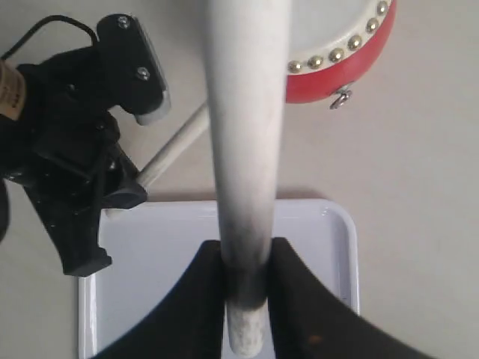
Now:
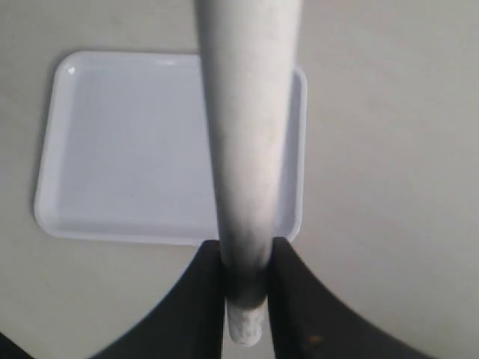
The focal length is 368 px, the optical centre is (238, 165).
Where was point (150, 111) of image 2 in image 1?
[182, 264]
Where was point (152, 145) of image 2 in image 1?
hidden
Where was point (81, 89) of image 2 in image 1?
[109, 243]
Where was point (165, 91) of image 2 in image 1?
[195, 241]
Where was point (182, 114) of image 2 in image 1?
hidden
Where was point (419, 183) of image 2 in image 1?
out of view
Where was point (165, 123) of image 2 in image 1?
hidden
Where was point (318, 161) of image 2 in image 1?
[378, 318]
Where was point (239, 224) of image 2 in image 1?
moved
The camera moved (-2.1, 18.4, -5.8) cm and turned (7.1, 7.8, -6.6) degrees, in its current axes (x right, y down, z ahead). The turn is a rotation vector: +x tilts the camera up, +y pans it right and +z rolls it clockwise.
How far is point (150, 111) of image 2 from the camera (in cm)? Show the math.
In image 1: (182, 264)
Lens distortion: small
With the camera's turn undone = (182, 264) rotated by (-7.1, -7.8, 6.6) degrees = (111, 308)
Disparity in y = 308 - 111 = 197 px
Pixels from centre = 308 - 165 = 143 px
Depth = (focal length · move down - pixels from centre · move ahead) / disparity = (368 · 18.4 - 143 · (-5.8)) / 197 = (6771.2 - (-829.4)) / 197 = 7600.6 / 197 = 38.6 cm
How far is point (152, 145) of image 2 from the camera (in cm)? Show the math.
In image 1: hidden, so can't triangulate
Estimated depth ≈ 38.1 cm
